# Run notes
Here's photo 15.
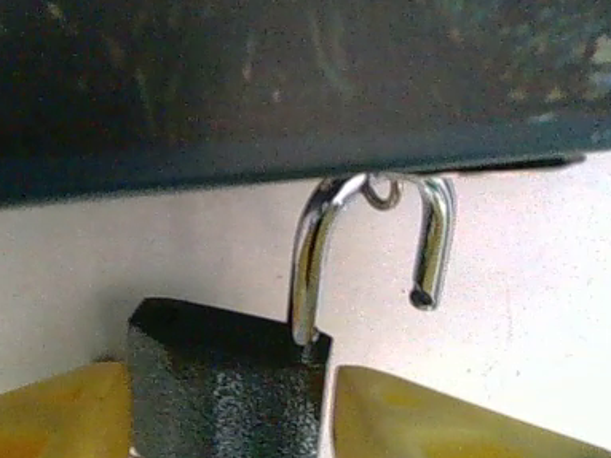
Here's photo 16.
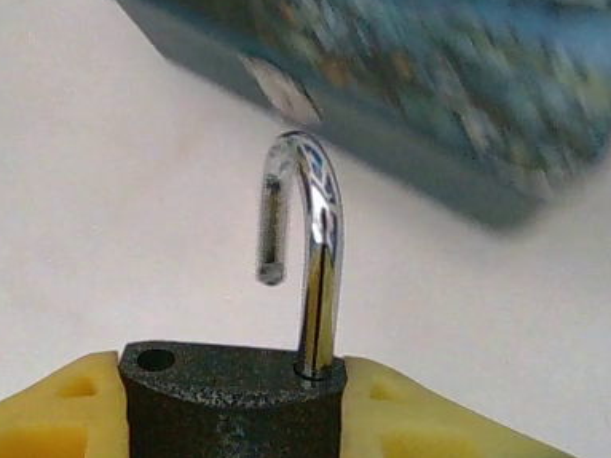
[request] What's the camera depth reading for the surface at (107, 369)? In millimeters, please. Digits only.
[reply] 86
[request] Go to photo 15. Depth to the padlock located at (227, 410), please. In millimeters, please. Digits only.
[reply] 93
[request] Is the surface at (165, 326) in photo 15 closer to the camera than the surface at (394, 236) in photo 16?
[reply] Yes
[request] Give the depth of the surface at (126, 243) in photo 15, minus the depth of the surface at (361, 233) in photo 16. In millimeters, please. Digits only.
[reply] -122
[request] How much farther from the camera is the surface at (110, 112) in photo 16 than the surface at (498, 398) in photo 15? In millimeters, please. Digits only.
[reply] 108
